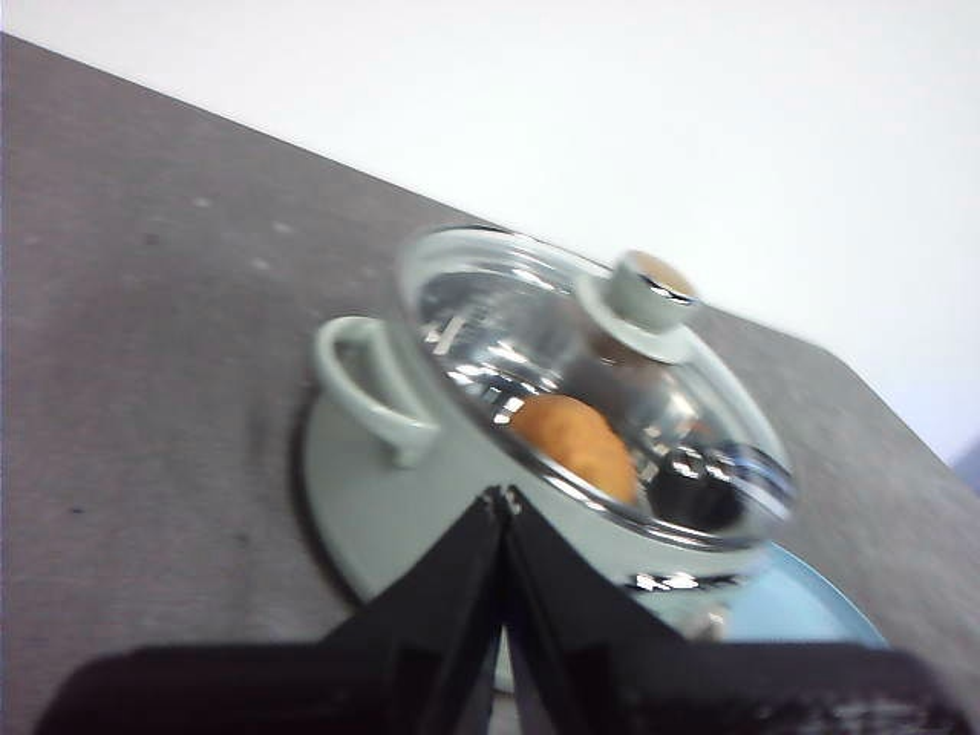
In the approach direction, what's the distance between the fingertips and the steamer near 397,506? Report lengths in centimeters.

Roughly 14 centimeters

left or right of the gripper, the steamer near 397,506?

Left

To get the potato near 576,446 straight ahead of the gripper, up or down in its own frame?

Down

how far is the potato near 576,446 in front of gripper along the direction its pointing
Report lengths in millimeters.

Roughly 201 millimeters

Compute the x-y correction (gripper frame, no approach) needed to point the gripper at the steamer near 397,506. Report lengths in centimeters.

Left 4 centimeters; down 9 centimeters

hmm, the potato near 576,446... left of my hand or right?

Right

